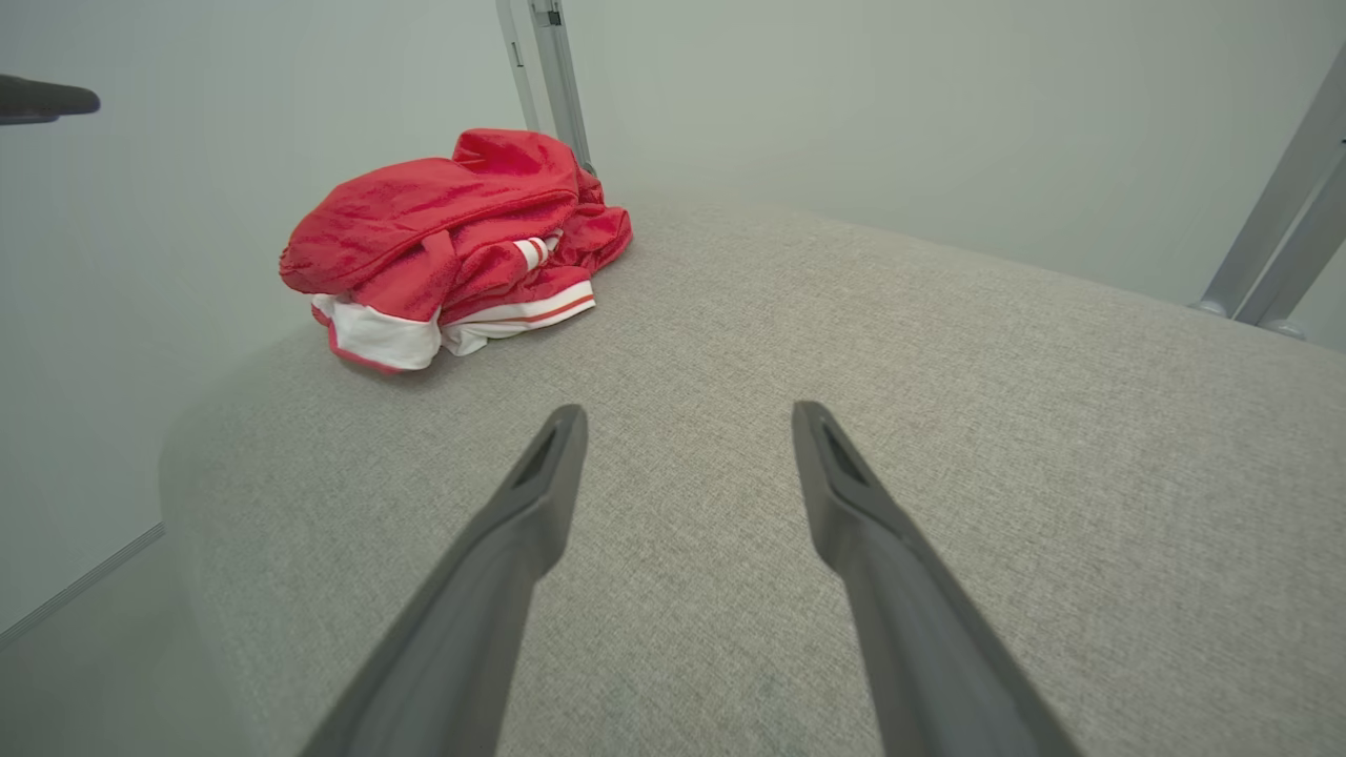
> how far away is the garment from the camera in this shot
(in cm) Round it.
29
> Estimate the physical length of the garment from the picture. (in cm) Round it.
22
